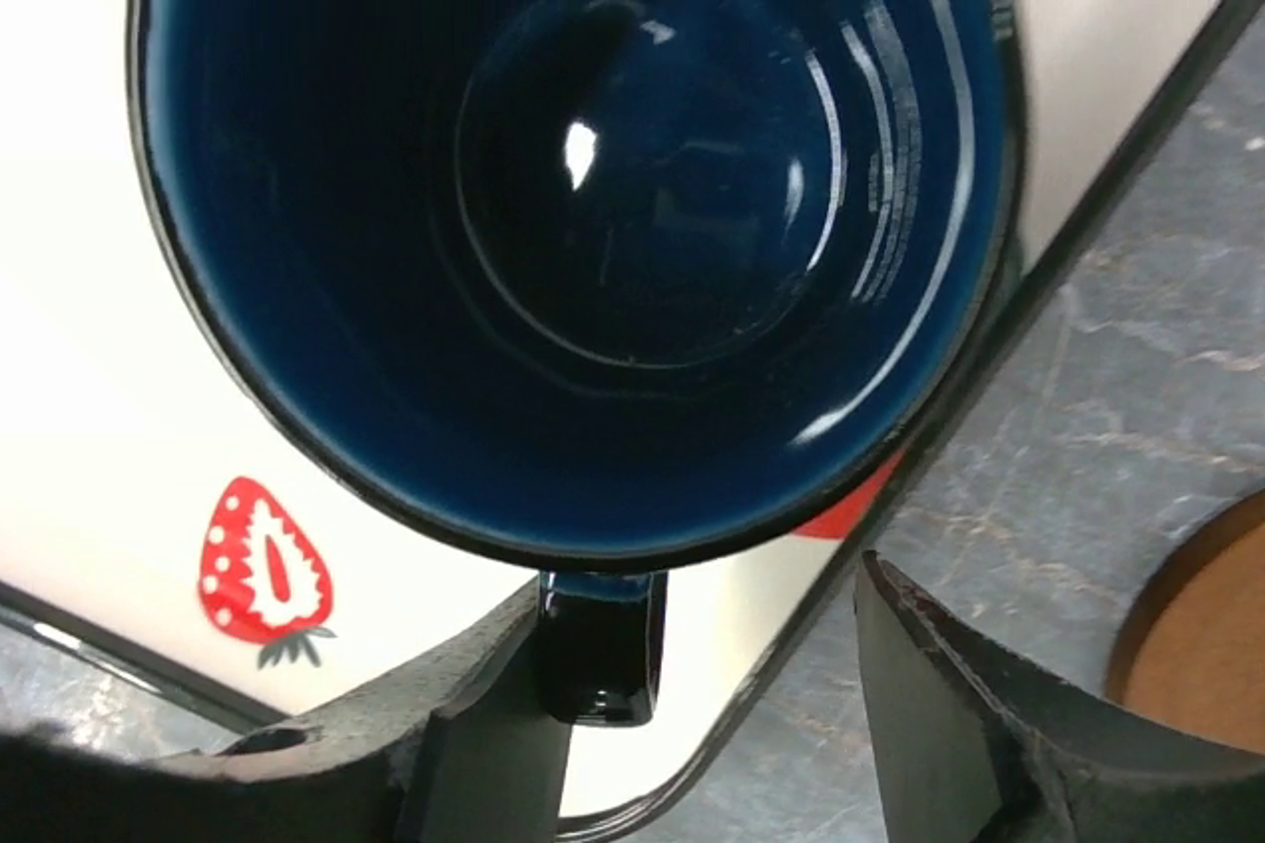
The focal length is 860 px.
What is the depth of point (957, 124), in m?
0.092
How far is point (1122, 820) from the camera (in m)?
0.051
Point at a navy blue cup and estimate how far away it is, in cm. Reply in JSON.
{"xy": [576, 234], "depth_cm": 13.8}
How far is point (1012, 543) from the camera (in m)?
0.197
